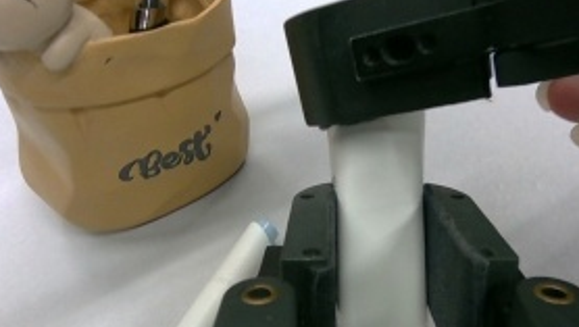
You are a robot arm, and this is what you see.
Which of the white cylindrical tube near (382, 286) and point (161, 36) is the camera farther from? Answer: Point (161, 36)
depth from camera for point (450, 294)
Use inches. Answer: 3.0 inches
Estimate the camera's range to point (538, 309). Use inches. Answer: 2.3 inches
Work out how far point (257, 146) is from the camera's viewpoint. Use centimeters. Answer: 21.1 centimeters
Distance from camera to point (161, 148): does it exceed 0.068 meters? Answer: Yes
